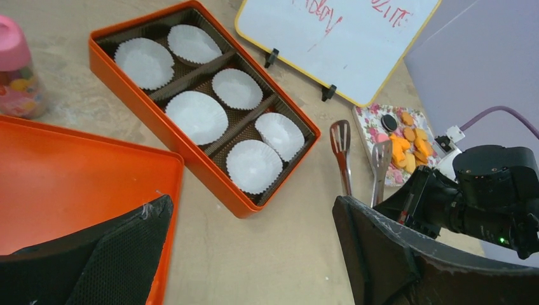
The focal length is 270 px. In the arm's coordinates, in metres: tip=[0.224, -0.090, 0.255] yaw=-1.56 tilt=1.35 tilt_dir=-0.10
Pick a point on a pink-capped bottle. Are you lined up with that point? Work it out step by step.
Pink-capped bottle: at (23, 101)
Going straight down, the gripper lands at: (173, 257)
Offset right in the image ≈ -0.190 m
Offset up in the image ≈ 0.138 m
Image right, in the arm's axes = (cos(yaw), sin(yaw)) = (cos(-1.56), sin(-1.56)) = (0.011, -1.000)
Image up, in the arm's axes = (-sin(yaw), cos(yaw)) = (1.000, 0.011)
Move = offset right × image right + offset up × image up = -0.190 × (0.011, -1.000) + 0.138 × (1.000, 0.011) = (0.136, 0.192) m
New position = tip + move = (0.224, -0.090) + (0.136, 0.192) = (0.360, 0.102) m
Length of the move = √(0.136² + 0.192²) = 0.235 m
Lined up (within 0.02 m)? 0.235 ≥ 0.02, so no
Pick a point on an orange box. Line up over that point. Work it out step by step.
Orange box: at (204, 158)
Going straight down, the gripper lands at: (173, 257)
Offset right in the image ≈ 0.009 m
Offset up in the image ≈ 0.116 m
Image right, in the arm's axes = (cos(yaw), sin(yaw)) = (cos(-1.56), sin(-1.56)) = (0.011, -1.000)
Image up, in the arm's axes = (-sin(yaw), cos(yaw)) = (1.000, 0.011)
Move = offset right × image right + offset up × image up = 0.009 × (0.011, -1.000) + 0.116 × (1.000, 0.011) = (0.116, -0.008) m
New position = tip + move = (0.224, -0.090) + (0.116, -0.008) = (0.340, -0.098) m
Length of the move = √(0.116² + (-0.008)²) = 0.116 m
Lined up before the move (within 0.02 m)? 0.116 ≥ 0.02, so no
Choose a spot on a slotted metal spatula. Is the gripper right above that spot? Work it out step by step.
Slotted metal spatula: at (339, 129)
Going straight down, the gripper lands at: (173, 257)
Offset right in the image ≈ 0.250 m
Offset up in the image ≈ 0.237 m
Image right, in the arm's axes = (cos(yaw), sin(yaw)) = (cos(-1.56), sin(-1.56)) = (0.011, -1.000)
Image up, in the arm's axes = (-sin(yaw), cos(yaw)) = (1.000, 0.011)
Move = offset right × image right + offset up × image up = 0.250 × (0.011, -1.000) + 0.237 × (1.000, 0.011) = (0.240, -0.247) m
New position = tip + move = (0.224, -0.090) + (0.240, -0.247) = (0.464, -0.337) m
Length of the move = √(0.240² + (-0.247)²) = 0.344 m
Lined up (within 0.02 m)? 0.344 ≥ 0.02, so no
